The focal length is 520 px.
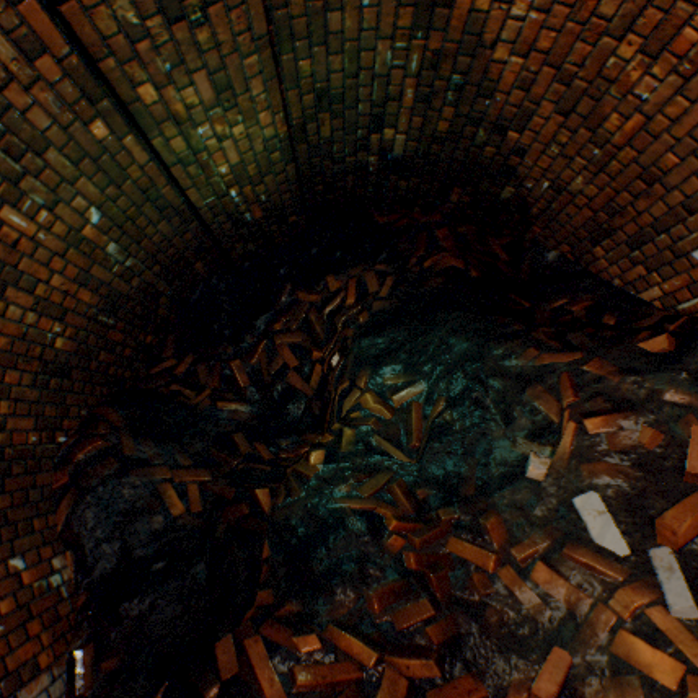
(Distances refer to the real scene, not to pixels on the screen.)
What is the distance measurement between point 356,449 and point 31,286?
2.23m

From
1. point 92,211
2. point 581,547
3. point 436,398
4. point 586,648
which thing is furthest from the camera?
point 436,398

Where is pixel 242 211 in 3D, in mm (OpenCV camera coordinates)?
(-865, -1087, 4217)

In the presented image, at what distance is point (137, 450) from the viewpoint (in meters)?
3.86

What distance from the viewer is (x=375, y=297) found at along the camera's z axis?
14.6ft

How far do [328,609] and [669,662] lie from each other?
1.39 metres

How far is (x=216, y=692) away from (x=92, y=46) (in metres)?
2.78

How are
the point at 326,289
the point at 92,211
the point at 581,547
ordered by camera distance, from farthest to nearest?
the point at 326,289 > the point at 92,211 > the point at 581,547

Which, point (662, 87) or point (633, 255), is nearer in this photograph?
point (662, 87)

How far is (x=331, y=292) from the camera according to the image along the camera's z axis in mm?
4808

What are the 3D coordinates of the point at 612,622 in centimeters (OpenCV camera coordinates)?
(110, 115, 218)

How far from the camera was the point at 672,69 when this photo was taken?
2649 millimetres

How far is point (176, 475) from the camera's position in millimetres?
3901

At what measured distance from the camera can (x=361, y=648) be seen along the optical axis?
221 centimetres

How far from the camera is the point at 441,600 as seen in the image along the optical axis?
246cm

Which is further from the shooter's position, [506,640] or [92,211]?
[92,211]

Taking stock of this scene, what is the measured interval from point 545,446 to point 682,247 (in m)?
1.55

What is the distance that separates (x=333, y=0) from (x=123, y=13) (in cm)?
108

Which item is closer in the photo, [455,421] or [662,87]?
[662,87]

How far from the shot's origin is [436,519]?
2.83 meters

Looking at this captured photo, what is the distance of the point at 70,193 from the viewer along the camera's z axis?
2.93 m

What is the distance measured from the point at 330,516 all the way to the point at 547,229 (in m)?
3.00

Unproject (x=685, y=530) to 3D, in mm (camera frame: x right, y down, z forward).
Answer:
(1431, 785, 2259)
